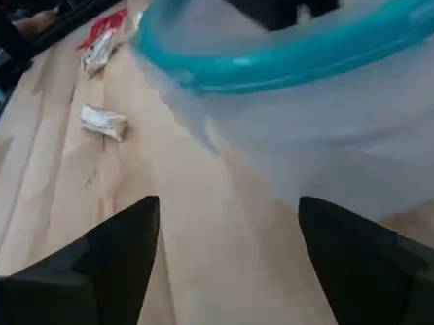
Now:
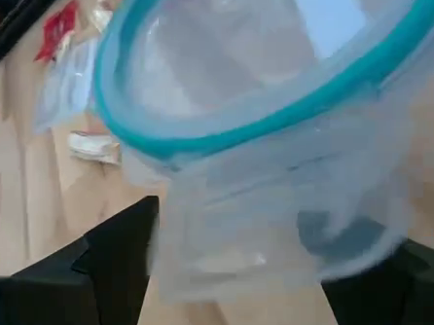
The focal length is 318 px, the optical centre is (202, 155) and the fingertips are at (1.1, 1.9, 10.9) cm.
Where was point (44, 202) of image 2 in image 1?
[43, 164]
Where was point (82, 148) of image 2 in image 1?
[90, 119]
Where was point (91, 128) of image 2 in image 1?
[105, 104]
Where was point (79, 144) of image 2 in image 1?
[89, 115]
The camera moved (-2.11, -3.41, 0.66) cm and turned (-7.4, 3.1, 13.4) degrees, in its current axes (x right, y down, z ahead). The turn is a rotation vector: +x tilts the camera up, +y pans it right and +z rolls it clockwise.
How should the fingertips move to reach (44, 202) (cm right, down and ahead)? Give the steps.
Same point in image 1: (43, 164)
Lens distortion: small
Without the rotation = (43, 164) rotated by (7.4, -3.1, -13.4) degrees = (23, 163)
Parallax in y = 163 - 202 = -39 px
Pixels from centre = 163 - 155 = 8 px
Depth = (focal length * move down - pixels from centre * move ahead) / parallax = (318 * (-3.41) - 8 * 0.66) / (-39) = (-1084.38 - 5.28) / (-39) = -1089.66 / (-39) = 27.9 cm
Right of the camera ≈ -14.0 cm
Down from the camera ≈ 4.2 cm
From the fingertips = (right, down, depth) - fingertips = (-14.0, 4.2, 27.9) - (1.1, 1.9, 10.9) = (-15.1, 2.3, 17.0) cm
Would the fingertips close on that exact spot? no
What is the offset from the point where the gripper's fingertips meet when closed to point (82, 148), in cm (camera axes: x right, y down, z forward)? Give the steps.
Same point in image 1: (90, 119)
Lens distortion: small
Without the rotation = (90, 119) rotated by (7.4, -3.1, -13.4) degrees = (58, 106)
Parallax in y = 106 - 148 = -42 px
Pixels from centre = 106 - 155 = -49 px
Depth = (focal length * move down - pixels from centre * move ahead) / parallax = (318 * (-3.41) - (-49) * 0.66) / (-42) = (-1084.38 - (-32.34)) / (-42) = -1052.04 / (-42) = 25.0 cm
Right of the camera = (x - centre x) * depth / focal length = (82 - 202) * 25.0 / 318 = -9.4 cm
Down from the camera = (y - centre y) * depth / focal length = (148 - 155) * 25.0 / 318 = -0.6 cm
From the fingertips = (right, down, depth) - fingertips = (-9.4, -0.6, 25.0) - (1.1, 1.9, 10.9) = (-10.5, -2.5, 14.1) cm
Would the fingertips close on that exact spot? no
